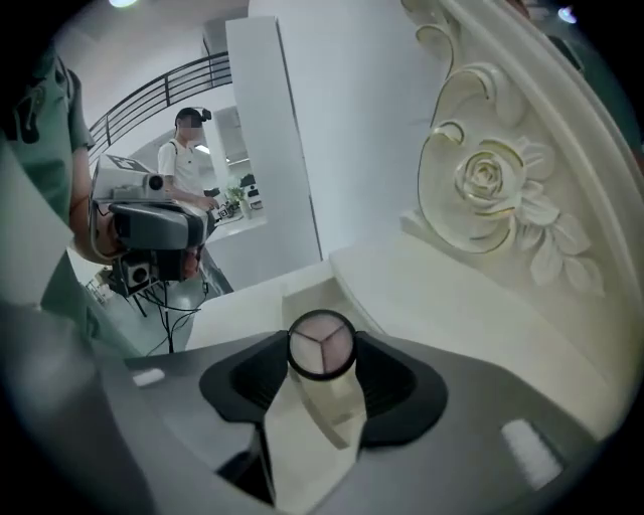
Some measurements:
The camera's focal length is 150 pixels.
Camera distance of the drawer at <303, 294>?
Approximately 0.201m.

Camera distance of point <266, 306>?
Approximately 0.243m.

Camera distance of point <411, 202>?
Approximately 0.224m.

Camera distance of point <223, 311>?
Approximately 0.244m.

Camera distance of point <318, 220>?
Approximately 0.821m.

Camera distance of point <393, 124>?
Approximately 0.188m.

